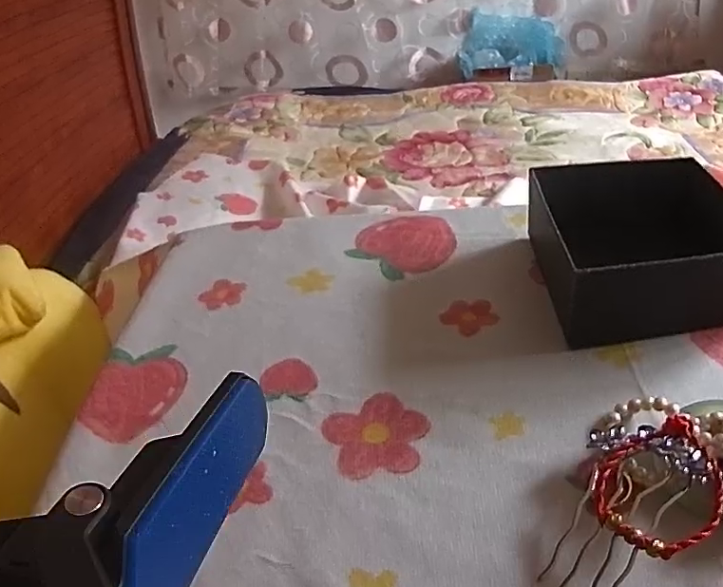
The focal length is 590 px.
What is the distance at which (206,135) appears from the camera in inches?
50.94

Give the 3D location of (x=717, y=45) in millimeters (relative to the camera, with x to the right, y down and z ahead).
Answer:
(1385, -974, 1846)

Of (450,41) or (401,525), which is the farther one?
(450,41)

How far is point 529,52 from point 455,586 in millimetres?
2039

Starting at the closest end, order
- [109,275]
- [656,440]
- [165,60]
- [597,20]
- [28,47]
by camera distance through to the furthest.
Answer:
[656,440], [109,275], [28,47], [597,20], [165,60]

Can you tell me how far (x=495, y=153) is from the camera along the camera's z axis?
117.1 centimetres

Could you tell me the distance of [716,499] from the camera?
7.80 inches

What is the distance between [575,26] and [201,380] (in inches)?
81.60

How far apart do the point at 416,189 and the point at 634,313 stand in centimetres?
80.5

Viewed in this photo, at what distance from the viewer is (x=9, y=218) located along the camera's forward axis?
0.843 m

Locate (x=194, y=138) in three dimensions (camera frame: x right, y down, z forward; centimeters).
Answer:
(-40.0, -34.2, 129.2)

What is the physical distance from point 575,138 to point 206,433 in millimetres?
1245

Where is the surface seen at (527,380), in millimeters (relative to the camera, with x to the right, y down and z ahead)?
(88, 48, 306)

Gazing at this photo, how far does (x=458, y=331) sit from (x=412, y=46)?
6.310 ft

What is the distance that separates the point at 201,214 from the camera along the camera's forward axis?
978 millimetres

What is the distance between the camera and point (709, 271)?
27.8 centimetres

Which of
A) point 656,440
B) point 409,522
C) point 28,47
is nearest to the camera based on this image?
point 656,440

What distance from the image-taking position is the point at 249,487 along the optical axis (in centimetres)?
27.8

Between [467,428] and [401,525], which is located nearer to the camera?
[401,525]

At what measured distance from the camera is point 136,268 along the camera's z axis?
0.621 meters

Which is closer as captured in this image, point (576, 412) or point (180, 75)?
point (576, 412)

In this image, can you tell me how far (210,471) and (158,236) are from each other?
0.849 metres

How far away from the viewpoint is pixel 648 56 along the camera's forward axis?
1867 mm
